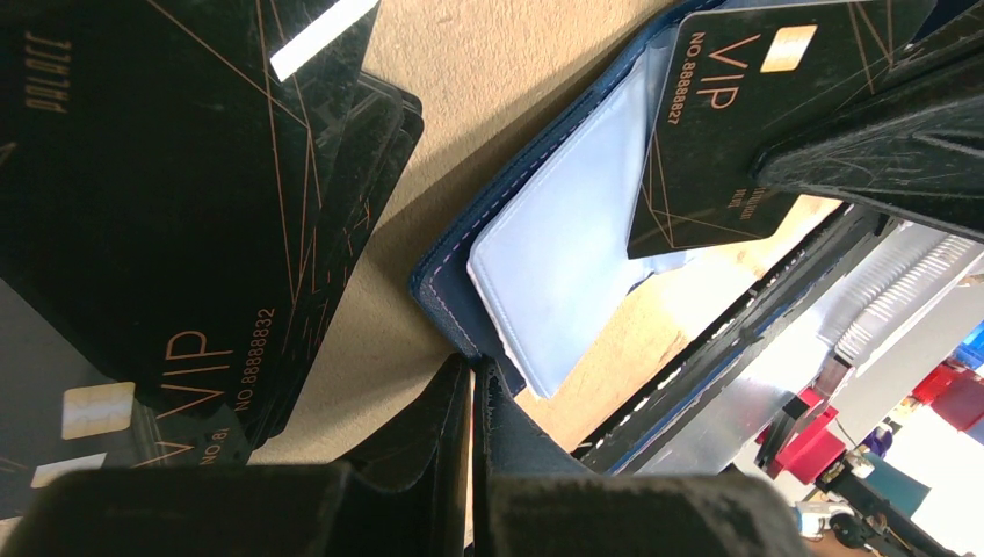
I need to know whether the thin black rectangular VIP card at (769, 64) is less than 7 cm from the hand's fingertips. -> No.
